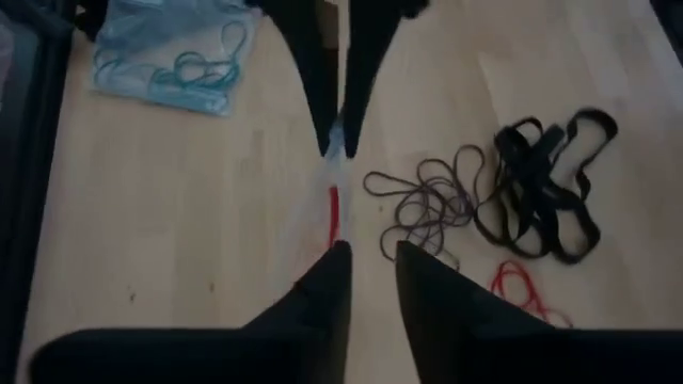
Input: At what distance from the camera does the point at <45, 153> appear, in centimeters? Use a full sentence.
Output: From the viewpoint of this photo, the point at <45, 153> is 34.4 centimeters away.
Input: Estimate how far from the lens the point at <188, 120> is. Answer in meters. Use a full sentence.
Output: Along the camera's viewing axis, the point at <188, 120> is 0.366 meters out.
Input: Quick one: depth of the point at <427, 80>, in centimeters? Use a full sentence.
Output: The distance between the lens and the point at <427, 80> is 39.3 centimeters.
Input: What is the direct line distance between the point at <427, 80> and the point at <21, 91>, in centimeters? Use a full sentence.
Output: Going straight from the point at <427, 80> to the point at <21, 91> covers 42.9 centimeters.
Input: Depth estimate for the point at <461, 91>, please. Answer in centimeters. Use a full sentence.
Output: The point at <461, 91> is at a depth of 39.0 centimeters.
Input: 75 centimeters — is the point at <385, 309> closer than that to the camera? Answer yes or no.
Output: yes
